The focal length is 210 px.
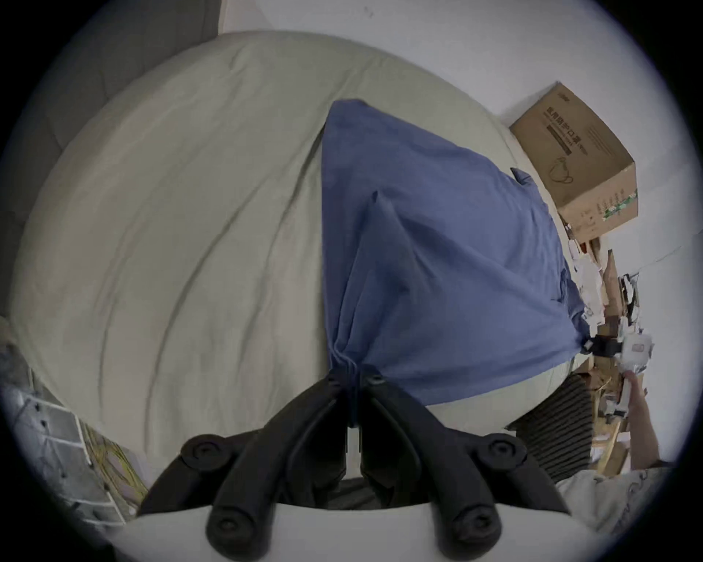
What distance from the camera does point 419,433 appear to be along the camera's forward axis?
55 mm

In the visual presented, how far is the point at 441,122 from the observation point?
1.005ft
